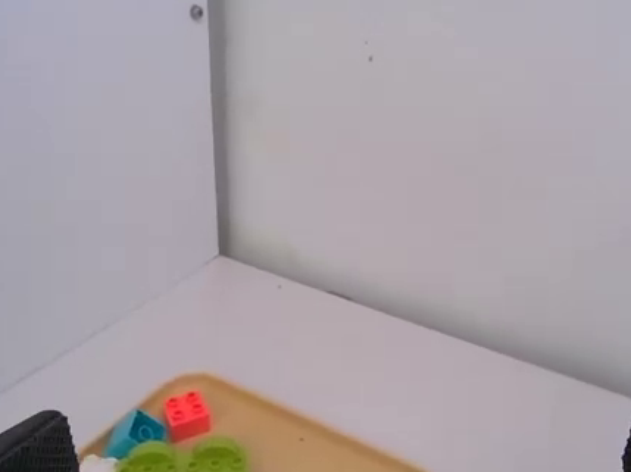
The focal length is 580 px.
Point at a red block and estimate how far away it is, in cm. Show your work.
Position in the image: (184, 410)
Edges: (182, 395), (192, 435)
Span in the image = √((192 − 182)² + (435 − 395)²) = 41 px
True span ≈ 3.5 cm
Depth = focal length × true span / span in the image = 580 × 3.5 / 41 = 49.5 cm
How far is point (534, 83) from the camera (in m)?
0.533
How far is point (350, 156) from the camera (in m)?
0.656
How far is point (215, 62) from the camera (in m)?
0.683
